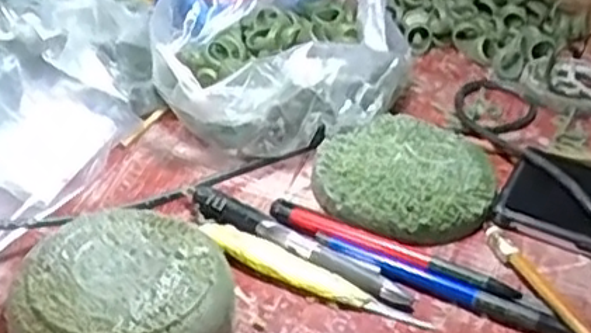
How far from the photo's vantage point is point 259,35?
0.56m

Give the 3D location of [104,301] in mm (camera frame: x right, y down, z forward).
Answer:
(-87, 61, 362)

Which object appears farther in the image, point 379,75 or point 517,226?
point 379,75

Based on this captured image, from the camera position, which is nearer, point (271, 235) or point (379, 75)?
point (271, 235)

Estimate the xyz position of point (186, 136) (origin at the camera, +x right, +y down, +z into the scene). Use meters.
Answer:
(-0.073, -0.020, 0.532)

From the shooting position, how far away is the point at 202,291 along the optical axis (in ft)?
1.23

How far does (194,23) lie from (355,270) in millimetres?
234

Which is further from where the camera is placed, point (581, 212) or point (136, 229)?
point (581, 212)

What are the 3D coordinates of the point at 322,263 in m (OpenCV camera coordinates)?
(0.014, 0.051, 0.431)

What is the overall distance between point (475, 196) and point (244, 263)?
0.462 ft

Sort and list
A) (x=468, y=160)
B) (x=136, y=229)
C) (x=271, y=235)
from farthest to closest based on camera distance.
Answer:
(x=468, y=160) → (x=271, y=235) → (x=136, y=229)

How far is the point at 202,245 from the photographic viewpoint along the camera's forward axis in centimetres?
39.9

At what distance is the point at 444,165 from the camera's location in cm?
48.6

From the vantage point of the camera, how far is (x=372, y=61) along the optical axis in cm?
52.6

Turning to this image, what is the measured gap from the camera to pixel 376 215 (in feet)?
1.50

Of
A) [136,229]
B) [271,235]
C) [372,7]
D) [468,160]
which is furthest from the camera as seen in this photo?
[372,7]

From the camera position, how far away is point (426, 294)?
42.6 cm

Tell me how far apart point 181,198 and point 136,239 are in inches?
3.20

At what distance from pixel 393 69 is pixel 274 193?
0.384 feet

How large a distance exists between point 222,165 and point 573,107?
258mm

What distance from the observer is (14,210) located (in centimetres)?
46.9

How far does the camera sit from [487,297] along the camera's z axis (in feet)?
1.37

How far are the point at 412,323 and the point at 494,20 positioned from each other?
1.143 feet
